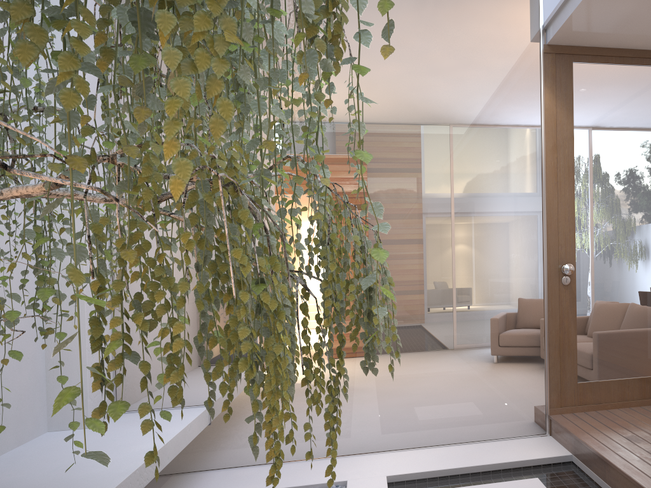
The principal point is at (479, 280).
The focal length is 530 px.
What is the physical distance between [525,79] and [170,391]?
10.4 feet

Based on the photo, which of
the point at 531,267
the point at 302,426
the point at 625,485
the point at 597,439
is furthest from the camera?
the point at 531,267

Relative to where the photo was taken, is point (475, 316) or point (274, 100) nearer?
point (274, 100)

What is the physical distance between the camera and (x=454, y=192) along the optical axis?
343 centimetres

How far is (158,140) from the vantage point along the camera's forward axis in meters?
0.84

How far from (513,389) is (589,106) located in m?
1.96

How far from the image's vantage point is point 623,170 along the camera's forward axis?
3.67 metres

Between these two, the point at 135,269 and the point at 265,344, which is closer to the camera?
the point at 265,344

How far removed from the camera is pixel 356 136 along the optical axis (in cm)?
329

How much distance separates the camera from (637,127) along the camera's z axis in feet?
12.1

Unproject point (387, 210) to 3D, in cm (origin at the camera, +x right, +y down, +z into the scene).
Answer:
(-56, -44, 334)

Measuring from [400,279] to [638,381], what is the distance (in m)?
1.80

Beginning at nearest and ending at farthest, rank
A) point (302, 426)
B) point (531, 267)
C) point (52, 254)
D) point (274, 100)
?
point (52, 254) < point (274, 100) < point (302, 426) < point (531, 267)

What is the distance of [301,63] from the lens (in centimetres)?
76

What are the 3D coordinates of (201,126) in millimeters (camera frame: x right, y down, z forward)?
(-887, -490, 1708)

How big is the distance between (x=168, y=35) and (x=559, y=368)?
10.8ft

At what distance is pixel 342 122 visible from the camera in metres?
3.28

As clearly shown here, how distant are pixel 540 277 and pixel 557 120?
3.44 feet

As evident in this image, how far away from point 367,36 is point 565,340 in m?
2.95

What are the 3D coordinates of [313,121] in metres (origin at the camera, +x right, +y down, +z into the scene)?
(-0.34, -0.32, 1.09)

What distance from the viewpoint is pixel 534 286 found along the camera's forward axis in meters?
3.55

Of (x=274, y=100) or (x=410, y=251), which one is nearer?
(x=274, y=100)

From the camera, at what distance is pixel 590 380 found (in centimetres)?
364
